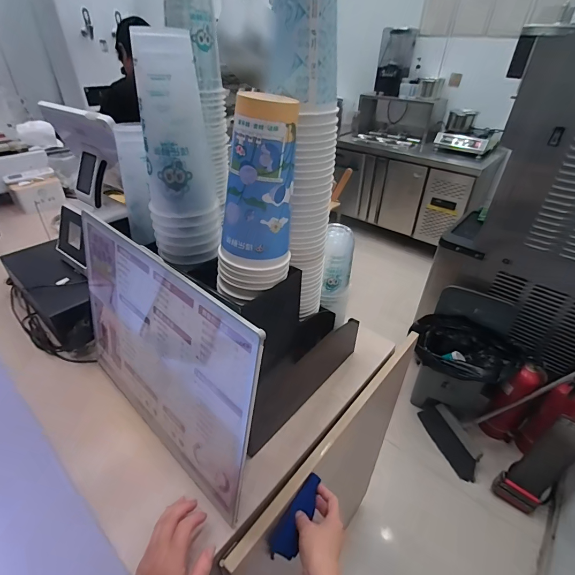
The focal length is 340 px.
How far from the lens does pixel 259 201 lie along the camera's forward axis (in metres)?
0.347

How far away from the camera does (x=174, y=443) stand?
1.684 feet

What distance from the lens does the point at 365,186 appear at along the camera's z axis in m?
2.448

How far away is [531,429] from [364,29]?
2.493m

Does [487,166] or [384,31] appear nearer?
[487,166]

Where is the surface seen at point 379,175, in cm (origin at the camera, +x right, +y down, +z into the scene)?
(63.7, -77.0, 234.3)

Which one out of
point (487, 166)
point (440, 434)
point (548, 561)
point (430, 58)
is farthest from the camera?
point (430, 58)

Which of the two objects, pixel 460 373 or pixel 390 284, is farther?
pixel 390 284

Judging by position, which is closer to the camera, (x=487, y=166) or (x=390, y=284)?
(x=487, y=166)

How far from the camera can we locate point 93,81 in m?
1.636

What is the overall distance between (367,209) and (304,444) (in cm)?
218.6

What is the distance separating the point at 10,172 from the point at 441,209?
7.196ft

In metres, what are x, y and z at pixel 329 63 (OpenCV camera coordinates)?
(0.043, -0.229, 0.347)

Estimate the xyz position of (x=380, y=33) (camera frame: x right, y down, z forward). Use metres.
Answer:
(0.621, -1.688, 2.257)

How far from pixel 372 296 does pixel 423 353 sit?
1242mm

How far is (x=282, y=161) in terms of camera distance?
1.097ft

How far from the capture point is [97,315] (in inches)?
24.27

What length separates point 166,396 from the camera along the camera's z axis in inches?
19.68

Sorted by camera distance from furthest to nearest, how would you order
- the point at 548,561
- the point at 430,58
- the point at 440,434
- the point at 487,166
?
the point at 430,58 → the point at 487,166 → the point at 440,434 → the point at 548,561

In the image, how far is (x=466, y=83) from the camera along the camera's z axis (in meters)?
2.196

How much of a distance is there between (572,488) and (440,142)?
1939 mm

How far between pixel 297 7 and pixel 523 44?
106.5 cm

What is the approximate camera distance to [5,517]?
1.405 metres
